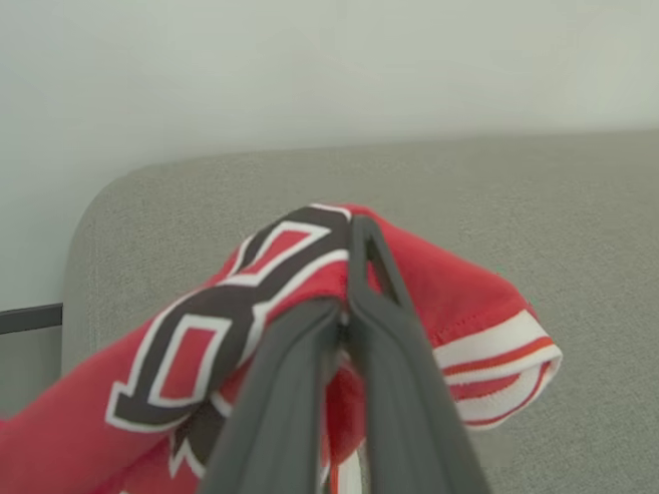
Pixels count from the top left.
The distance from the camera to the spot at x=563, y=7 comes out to 0.581 meters.
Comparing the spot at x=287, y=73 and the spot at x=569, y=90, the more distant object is the spot at x=569, y=90.
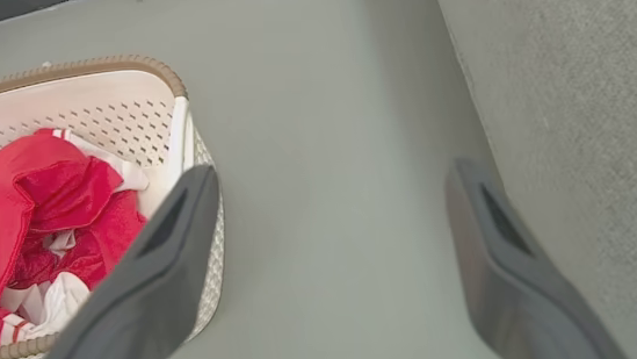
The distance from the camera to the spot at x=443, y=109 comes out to 0.560 meters.
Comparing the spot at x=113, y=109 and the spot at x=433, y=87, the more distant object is the spot at x=433, y=87.
